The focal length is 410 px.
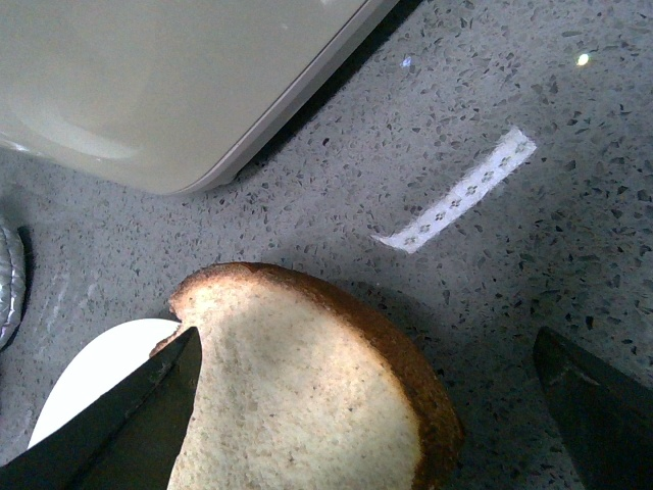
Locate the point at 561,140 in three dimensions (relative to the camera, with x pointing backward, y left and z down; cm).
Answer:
(-10.8, -6.3, -2.9)

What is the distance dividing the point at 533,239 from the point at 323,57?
82 mm

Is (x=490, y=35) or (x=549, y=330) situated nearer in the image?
(x=549, y=330)

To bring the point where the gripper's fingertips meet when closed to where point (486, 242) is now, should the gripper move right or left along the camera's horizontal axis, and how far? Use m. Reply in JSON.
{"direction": "right", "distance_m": 0.037}

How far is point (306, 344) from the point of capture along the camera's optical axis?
98 mm

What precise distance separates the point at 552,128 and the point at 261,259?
10.6cm

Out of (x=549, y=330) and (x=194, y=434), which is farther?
(x=194, y=434)

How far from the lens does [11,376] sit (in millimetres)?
256

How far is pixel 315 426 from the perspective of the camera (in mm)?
94

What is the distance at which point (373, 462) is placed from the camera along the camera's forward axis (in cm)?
8.4

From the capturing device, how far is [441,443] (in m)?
0.08

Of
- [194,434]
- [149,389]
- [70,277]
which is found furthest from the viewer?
[70,277]

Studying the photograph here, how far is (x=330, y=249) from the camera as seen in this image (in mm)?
142

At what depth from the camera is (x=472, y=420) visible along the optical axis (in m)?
0.11

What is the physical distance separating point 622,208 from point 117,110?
131 mm

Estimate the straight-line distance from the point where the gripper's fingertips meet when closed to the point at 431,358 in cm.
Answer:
3.1

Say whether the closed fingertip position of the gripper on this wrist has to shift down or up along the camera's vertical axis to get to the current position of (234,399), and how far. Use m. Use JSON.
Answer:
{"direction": "down", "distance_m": 0.019}

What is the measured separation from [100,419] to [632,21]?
0.15m

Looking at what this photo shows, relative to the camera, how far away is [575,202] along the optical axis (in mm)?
104

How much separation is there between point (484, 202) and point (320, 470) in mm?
83

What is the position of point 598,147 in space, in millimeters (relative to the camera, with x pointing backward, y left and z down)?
(-104, -70, -26)

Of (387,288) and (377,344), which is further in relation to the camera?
(387,288)

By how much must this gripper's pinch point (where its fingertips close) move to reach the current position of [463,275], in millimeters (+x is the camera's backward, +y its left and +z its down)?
(-16, -31, -15)

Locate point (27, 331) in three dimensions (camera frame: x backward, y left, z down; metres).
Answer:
(-0.254, 0.189, 0.051)

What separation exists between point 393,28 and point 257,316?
0.11 m

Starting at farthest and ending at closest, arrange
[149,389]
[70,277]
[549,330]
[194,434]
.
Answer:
1. [70,277]
2. [194,434]
3. [549,330]
4. [149,389]

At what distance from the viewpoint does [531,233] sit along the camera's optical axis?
0.358 feet
